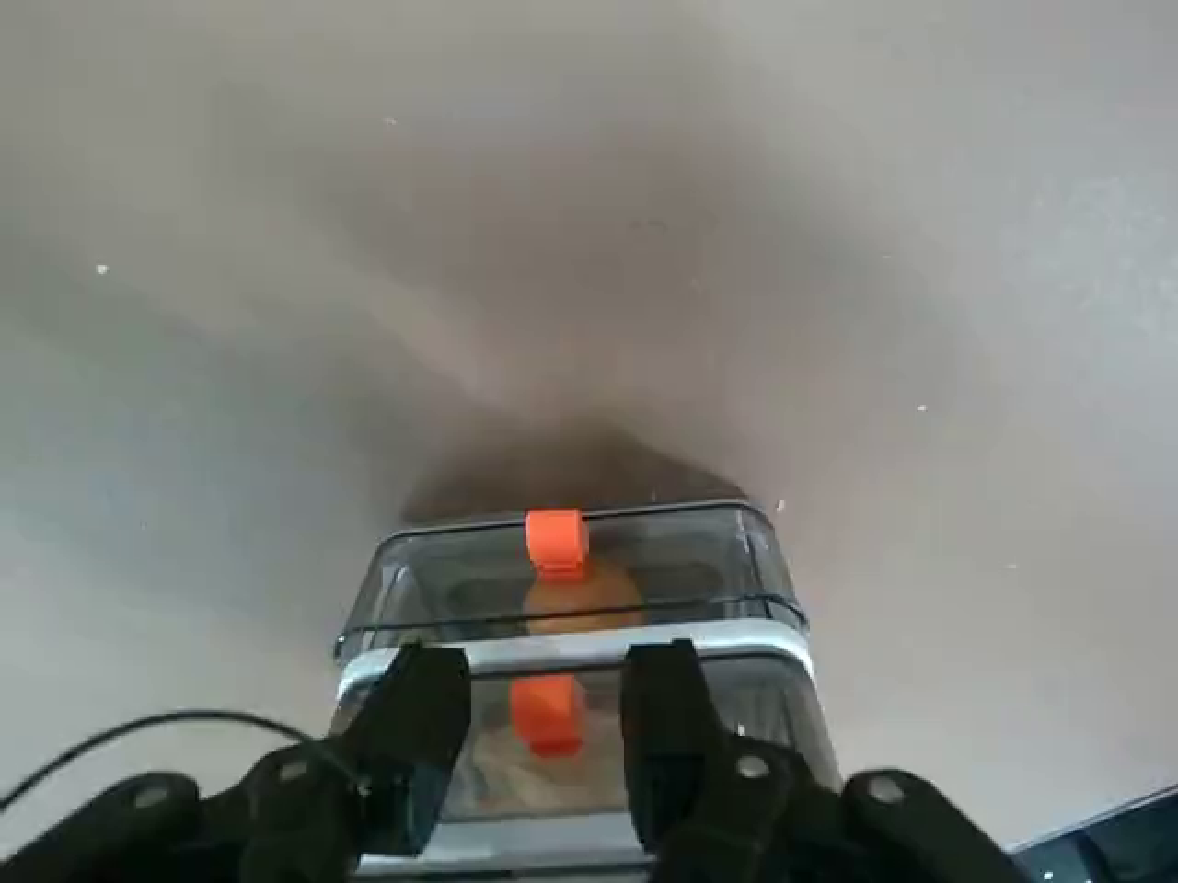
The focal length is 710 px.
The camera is 175mm above the table.
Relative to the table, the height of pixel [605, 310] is 0mm.
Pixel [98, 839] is 135mm above the table.
